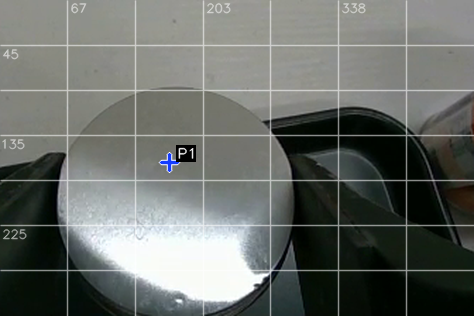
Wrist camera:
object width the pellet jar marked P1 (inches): 2.2
